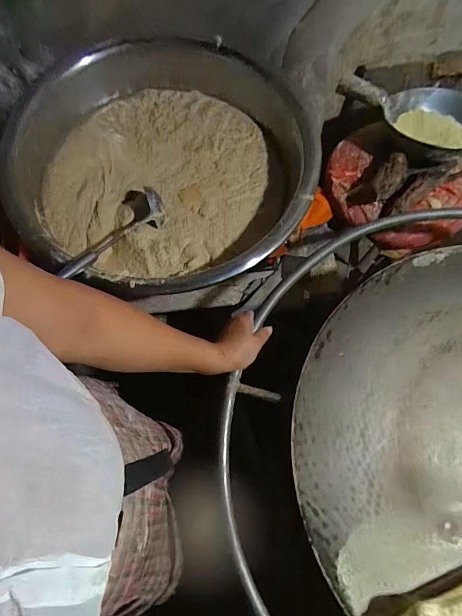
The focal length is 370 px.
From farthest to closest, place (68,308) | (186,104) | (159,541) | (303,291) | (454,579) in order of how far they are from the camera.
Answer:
(186,104) > (303,291) > (159,541) > (454,579) > (68,308)

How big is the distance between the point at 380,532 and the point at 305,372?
0.739ft

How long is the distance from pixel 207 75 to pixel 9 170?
20.26 inches

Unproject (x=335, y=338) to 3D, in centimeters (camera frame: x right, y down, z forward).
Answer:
(15.3, 4.7, 55.0)

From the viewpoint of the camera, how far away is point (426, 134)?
89.0cm

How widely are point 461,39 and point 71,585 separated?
4.258 ft

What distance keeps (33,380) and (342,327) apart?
0.443 m

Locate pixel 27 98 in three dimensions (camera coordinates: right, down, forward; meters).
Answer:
(-0.452, -0.458, 0.831)

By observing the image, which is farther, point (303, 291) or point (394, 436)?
point (303, 291)

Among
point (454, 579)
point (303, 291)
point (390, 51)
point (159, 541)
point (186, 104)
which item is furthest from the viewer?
point (390, 51)

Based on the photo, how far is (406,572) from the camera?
43.8 centimetres

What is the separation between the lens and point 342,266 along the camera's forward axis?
1394 millimetres

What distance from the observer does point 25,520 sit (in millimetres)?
192

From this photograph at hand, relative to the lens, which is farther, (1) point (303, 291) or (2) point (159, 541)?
(1) point (303, 291)

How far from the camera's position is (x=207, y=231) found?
76.2 centimetres

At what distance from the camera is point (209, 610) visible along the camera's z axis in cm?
105.8

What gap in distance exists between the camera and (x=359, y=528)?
18.05 inches

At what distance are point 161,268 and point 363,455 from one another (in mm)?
478

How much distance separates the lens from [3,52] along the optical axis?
85.5 cm

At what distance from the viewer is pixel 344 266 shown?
4.559 feet

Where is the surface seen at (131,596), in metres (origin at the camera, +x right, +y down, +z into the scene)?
(-0.129, 0.378, 0.436)

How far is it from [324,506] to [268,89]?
0.858m

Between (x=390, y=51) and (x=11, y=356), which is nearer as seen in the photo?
(x=11, y=356)
